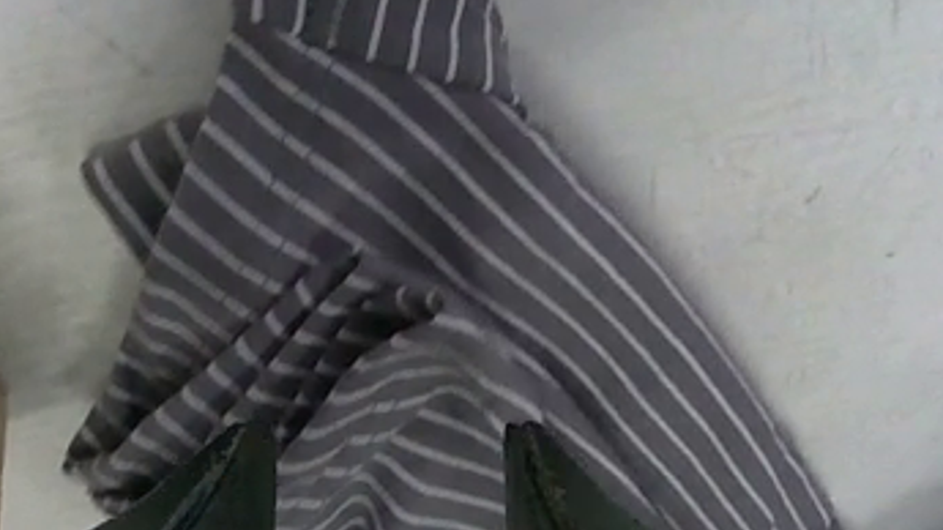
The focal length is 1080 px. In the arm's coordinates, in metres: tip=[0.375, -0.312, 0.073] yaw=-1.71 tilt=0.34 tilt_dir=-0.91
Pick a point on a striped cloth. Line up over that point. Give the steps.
Striped cloth: at (389, 280)
Where the gripper would land: (341, 258)
Offset right in the image ≈ 0.009 m
Offset up in the image ≈ -0.006 m
Image right, in the arm's axes = (cos(yaw), sin(yaw)) = (cos(-1.71), sin(-1.71)) = (-0.139, -0.990)
Image up, in the arm's axes = (-sin(yaw), cos(yaw)) = (0.990, -0.139)
Move = offset right × image right + offset up × image up = 0.009 × (-0.139, -0.990) + (-0.006) × (0.990, -0.139) = (-0.007, -0.008) m
Goal = tip + move = (0.375, -0.312) + (-0.007, -0.008) = (0.368, -0.320) m
Length of the move = √((-0.007)² + (-0.008)²) = 0.011 m
Already lined up (within 0.02 m)? 0.011 < 0.02, so yes
